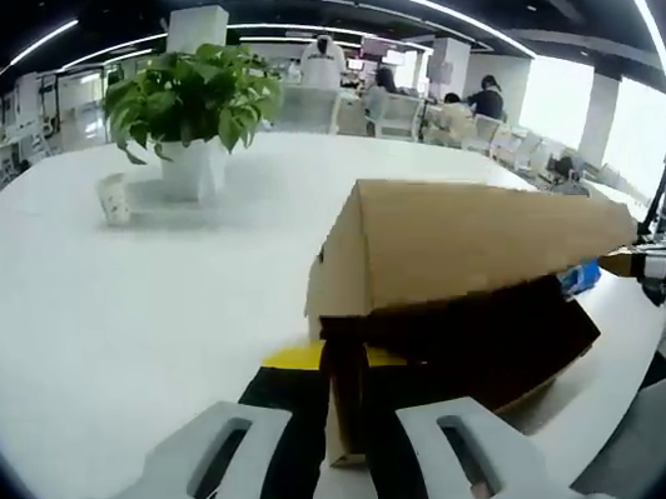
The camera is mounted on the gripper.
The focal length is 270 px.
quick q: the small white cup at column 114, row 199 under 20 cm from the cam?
No
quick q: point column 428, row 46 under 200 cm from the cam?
No
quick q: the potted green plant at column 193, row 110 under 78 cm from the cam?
Yes
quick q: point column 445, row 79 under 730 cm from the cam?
Yes
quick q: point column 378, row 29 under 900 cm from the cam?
Yes
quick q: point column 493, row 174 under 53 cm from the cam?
No
